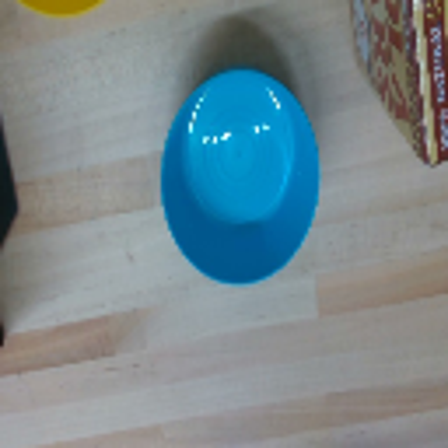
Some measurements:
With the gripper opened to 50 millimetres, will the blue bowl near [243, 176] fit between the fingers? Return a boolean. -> False
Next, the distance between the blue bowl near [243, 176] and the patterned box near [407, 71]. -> ~158 millimetres.
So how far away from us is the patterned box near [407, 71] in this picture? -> ~230 millimetres.
